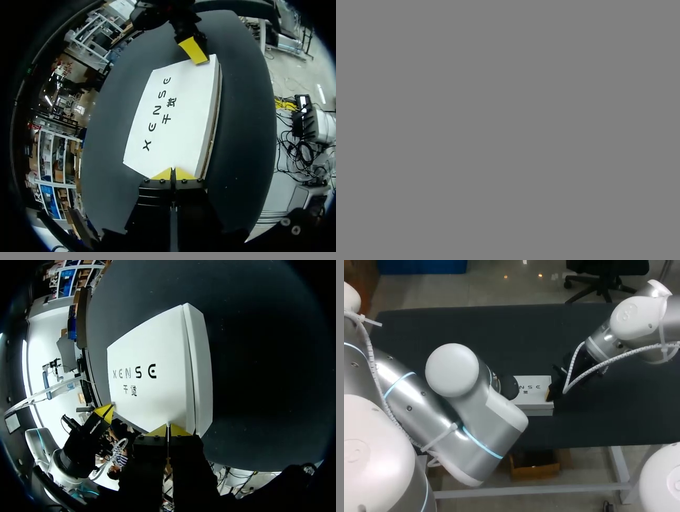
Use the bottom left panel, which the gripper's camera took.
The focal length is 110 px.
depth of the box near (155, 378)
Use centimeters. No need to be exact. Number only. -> 11
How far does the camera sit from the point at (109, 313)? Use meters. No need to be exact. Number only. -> 0.24
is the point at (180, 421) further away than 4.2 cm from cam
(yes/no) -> Yes.
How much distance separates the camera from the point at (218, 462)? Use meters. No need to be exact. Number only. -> 0.14
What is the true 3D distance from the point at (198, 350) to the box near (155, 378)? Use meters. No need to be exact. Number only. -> 0.05
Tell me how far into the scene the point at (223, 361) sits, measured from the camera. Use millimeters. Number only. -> 106
